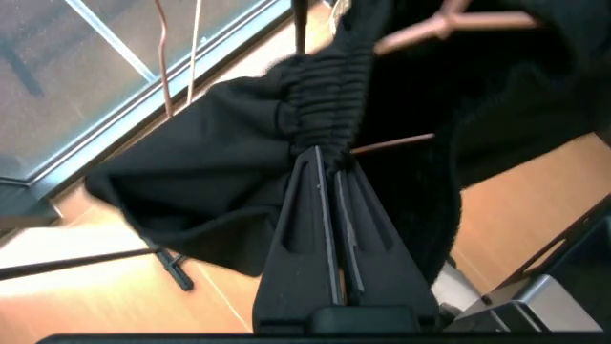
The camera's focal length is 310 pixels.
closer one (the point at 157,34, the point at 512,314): point at 512,314
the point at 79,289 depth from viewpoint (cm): 119
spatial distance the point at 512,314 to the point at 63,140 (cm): 145
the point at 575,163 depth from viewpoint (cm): 130
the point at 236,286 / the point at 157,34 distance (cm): 97
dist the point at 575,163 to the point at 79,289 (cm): 208
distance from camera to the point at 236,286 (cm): 121
